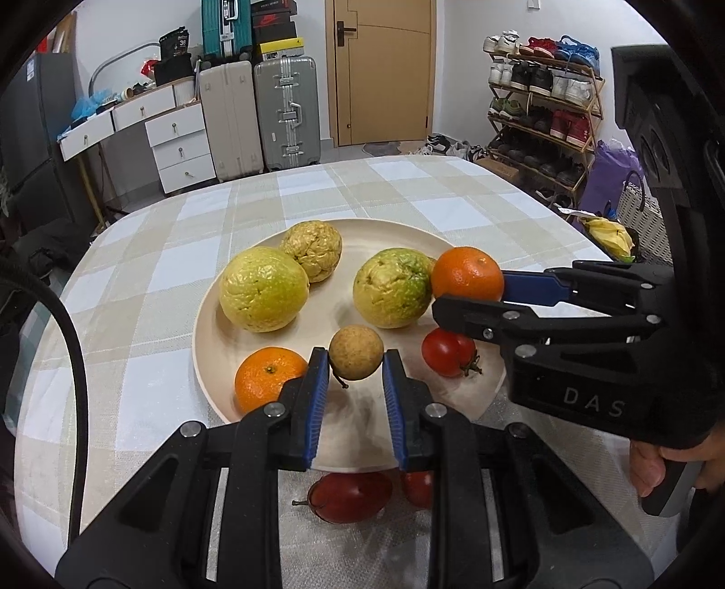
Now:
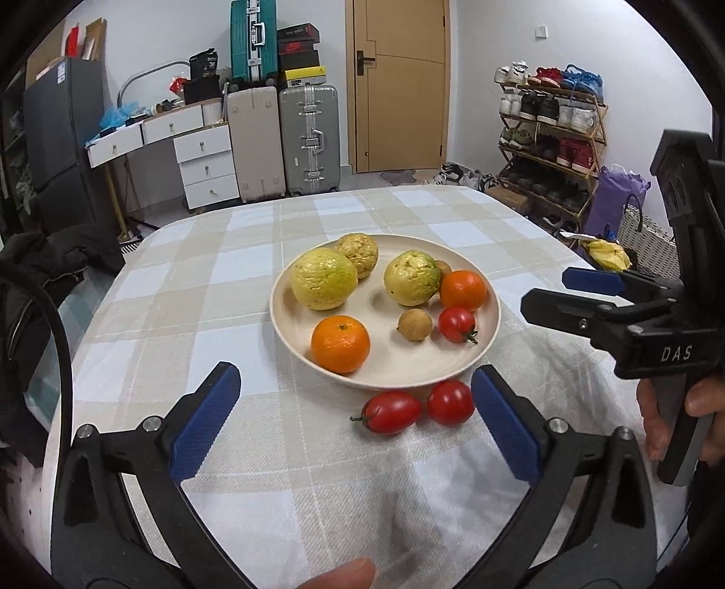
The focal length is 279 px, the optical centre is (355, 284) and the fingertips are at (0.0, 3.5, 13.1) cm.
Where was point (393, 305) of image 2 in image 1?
[361, 320]
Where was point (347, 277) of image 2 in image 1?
[290, 289]
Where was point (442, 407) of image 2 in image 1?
[421, 490]
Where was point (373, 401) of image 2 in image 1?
[319, 485]
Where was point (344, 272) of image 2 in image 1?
[285, 283]
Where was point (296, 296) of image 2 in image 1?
[227, 316]
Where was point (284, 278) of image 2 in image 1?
[216, 289]
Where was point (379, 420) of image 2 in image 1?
[328, 510]
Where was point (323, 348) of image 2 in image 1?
[245, 397]
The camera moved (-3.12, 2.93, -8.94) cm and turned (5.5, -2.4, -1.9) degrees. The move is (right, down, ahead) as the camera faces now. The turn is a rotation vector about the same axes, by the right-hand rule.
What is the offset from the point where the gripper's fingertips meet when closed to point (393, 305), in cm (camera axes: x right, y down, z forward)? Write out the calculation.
Same point in image 1: (361, 320)
Lens distortion: small
Corrected for the turn = (361, 320) rotated by (-5.5, 2.4, 1.9) degrees = (371, 348)
Disparity in y = 348 - 305 = 43 px
Pixels from centre = 348 - 284 = 64 px
Depth = (focal length · move down - pixels from centre · move ahead) / disparity = (279 · 2.93 - 64 · (-8.94)) / 43 = (817.47 - (-572.16)) / 43 = 1389.63 / 43 = 32.3 cm
Right of the camera = (x - centre x) · depth / focal length = (393 - 355) · 32.3 / 279 = 4.4 cm
Down from the camera = (y - centre y) · depth / focal length = (305 - 284) · 32.3 / 279 = 2.4 cm
Offset = (right, down, depth) - fingertips = (4.4, 2.4, 32.3) - (0.0, 3.5, 13.1) = (4.4, -1.1, 19.2) cm
Between the fingers? no
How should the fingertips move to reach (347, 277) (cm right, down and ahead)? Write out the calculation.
Same point in image 1: (290, 289)
Lens distortion: small
Corrected for the turn = (290, 289) rotated by (-5.5, 2.4, 1.9) degrees = (301, 314)
Disparity in x = 301 - 347 = -46 px
Pixels from centre = 301 - 355 = -54 px
Depth = (focal length · move right - pixels from centre · move ahead) / disparity = (279 · (-3.12) - (-54) · (-8.94)) / (-46) = (-870.48 - 482.76) / (-46) = -1353.24 / (-46) = 29.4 cm
Right of the camera = (x - centre x) · depth / focal length = (347 - 355) · 29.4 / 279 = -0.8 cm
Down from the camera = (y - centre y) · depth / focal length = (277 - 284) · 29.4 / 279 = -0.7 cm
Offset = (right, down, depth) - fingertips = (-0.8, -0.7, 29.4) - (0.0, 3.5, 13.1) = (-0.8, -4.2, 16.3) cm
Between the fingers? no
